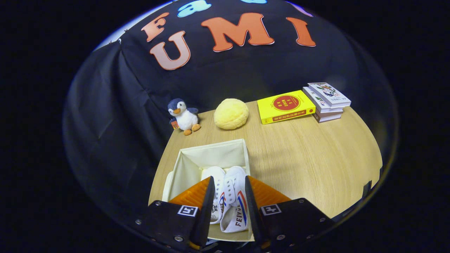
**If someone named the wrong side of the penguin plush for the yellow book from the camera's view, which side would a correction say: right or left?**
right

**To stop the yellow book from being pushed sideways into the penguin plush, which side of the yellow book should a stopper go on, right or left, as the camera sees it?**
left

